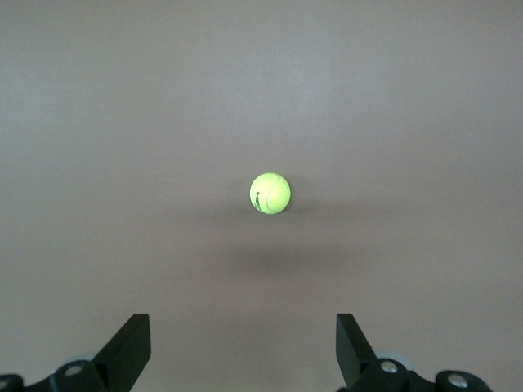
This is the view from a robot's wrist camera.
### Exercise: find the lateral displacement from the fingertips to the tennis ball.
right by 1.9 centimetres

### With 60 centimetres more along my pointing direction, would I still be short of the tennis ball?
no

